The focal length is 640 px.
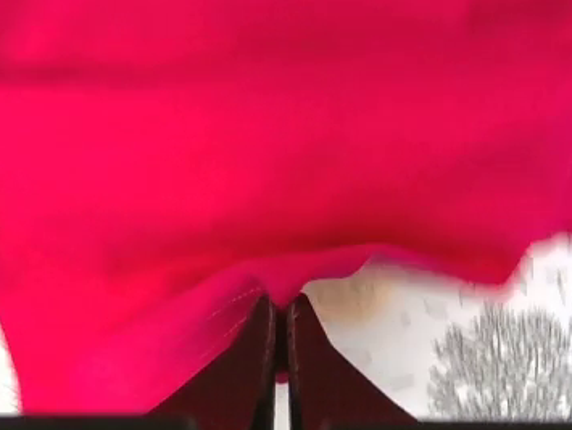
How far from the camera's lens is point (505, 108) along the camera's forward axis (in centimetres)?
18.7

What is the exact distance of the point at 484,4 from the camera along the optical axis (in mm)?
186

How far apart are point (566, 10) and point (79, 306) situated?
0.188 metres

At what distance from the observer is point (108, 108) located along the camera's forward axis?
0.209 meters

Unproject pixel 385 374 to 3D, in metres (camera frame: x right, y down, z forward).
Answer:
(0.036, 0.058, 0.230)

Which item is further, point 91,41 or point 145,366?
point 145,366

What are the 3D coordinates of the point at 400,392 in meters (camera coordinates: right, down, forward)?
(0.042, 0.065, 0.231)

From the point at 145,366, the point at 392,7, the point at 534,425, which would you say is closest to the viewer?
the point at 534,425

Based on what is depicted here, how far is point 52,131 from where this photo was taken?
213 millimetres

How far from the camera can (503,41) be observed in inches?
7.30

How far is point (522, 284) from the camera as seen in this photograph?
211 mm

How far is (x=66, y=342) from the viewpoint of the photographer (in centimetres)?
23.7

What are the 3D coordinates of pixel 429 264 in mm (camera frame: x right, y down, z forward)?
(47, 16, 207)

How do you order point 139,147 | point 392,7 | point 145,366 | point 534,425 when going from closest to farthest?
point 534,425
point 392,7
point 139,147
point 145,366

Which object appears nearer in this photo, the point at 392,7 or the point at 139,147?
the point at 392,7

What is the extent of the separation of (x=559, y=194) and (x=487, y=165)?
24 mm

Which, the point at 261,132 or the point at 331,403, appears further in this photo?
the point at 261,132

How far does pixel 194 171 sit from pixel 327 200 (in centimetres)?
4.5

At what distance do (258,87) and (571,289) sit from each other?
0.122 meters

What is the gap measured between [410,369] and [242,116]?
10.8 cm

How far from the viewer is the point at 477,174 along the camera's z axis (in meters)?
0.194

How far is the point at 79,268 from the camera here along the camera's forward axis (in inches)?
8.99

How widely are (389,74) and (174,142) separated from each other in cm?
7.2
